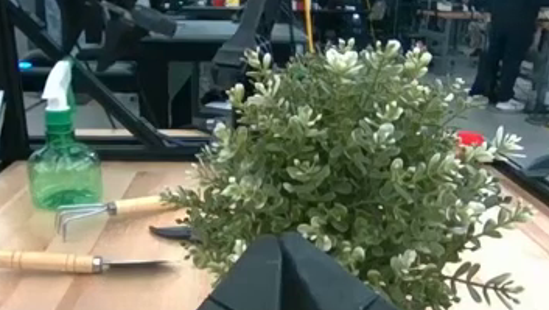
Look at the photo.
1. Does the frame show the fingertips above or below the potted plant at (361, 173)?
below
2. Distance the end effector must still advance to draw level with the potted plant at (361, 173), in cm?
around 12.7 cm
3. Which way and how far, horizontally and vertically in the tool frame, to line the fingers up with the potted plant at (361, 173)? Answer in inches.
right by 2.0 in; down by 1.2 in
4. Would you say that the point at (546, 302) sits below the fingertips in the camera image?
yes
